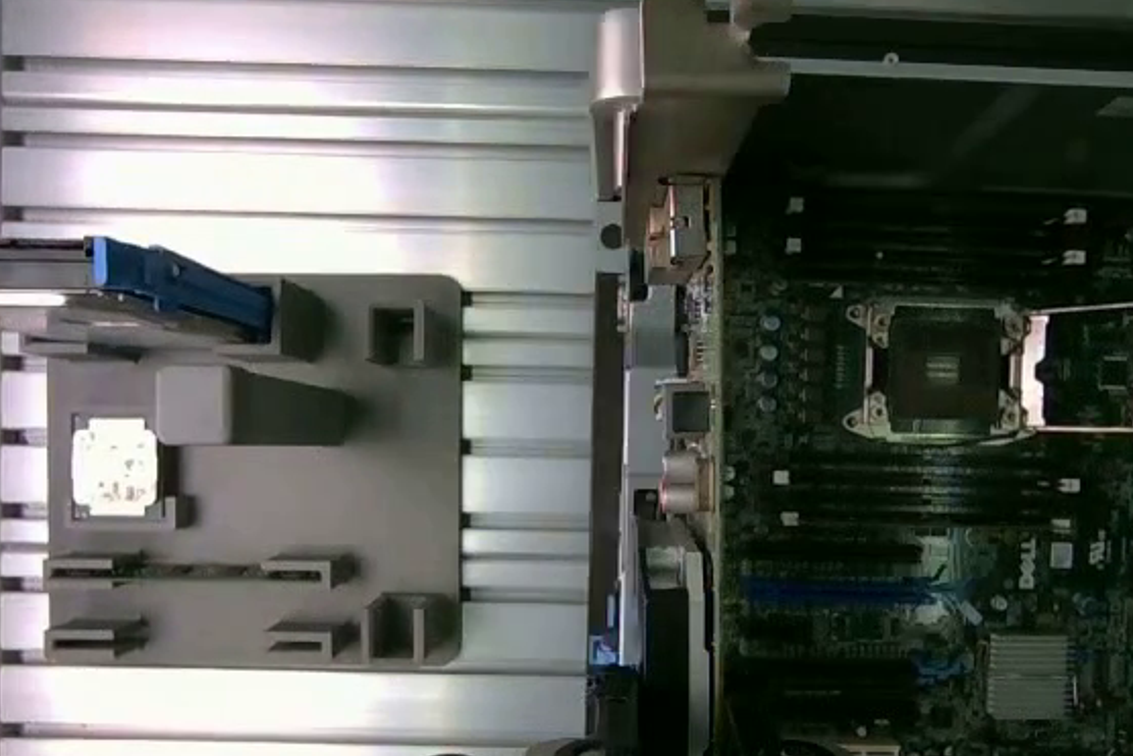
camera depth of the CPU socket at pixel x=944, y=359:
16.3 in
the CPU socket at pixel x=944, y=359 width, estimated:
3.1 in
